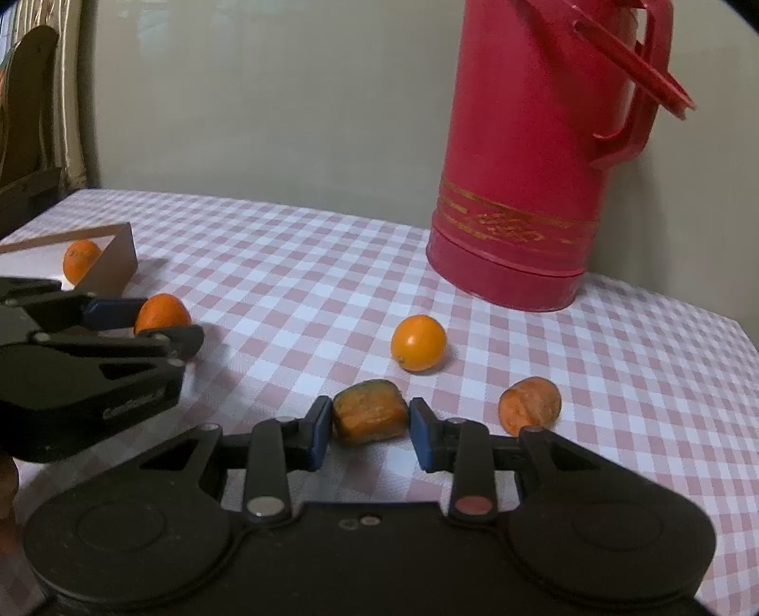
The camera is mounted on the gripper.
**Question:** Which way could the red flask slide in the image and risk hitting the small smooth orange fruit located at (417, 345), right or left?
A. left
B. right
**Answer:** A

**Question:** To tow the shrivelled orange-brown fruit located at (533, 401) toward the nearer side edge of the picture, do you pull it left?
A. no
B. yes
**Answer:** A

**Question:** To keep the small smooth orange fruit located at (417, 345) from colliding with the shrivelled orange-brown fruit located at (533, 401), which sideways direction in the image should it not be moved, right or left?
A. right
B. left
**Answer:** A

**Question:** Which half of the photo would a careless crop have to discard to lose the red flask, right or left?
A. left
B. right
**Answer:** B

